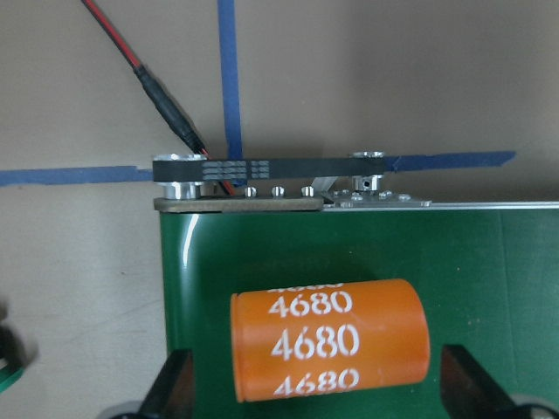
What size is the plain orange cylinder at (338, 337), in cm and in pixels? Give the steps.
True span: about 8.4 cm
Edge pixels: (233, 348), (427, 328)
Span in pixels = sqrt((427 - 233)^2 + (348 - 328)^2) = 195 px
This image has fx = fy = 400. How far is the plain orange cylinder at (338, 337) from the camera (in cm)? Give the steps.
Depth = focal length * true span / span in pixels = 400 * 8.4 / 195 = 17.2 cm
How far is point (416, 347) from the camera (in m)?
0.173
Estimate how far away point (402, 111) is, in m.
0.264
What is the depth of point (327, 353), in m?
0.169
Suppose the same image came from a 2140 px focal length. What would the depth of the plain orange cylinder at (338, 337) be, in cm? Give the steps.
Depth = focal length * true span / span in pixels = 2140 * 8.4 / 195 = 92.2 cm
